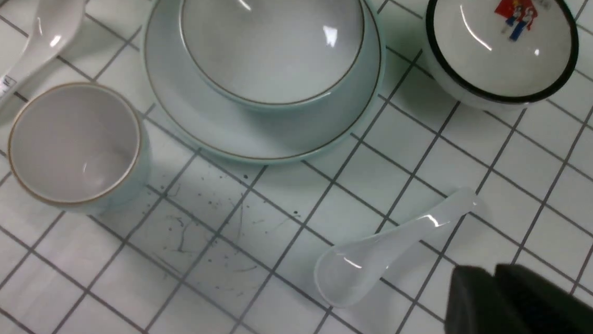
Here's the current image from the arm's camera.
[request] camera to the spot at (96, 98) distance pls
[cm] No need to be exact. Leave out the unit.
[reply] 29
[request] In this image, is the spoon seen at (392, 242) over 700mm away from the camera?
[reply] No.
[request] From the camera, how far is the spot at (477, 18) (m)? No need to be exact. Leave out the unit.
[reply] 0.39
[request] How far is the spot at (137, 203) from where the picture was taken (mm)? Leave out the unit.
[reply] 346
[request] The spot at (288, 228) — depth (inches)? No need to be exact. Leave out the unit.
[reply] 14
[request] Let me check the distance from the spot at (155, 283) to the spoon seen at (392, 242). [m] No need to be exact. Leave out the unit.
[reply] 0.17
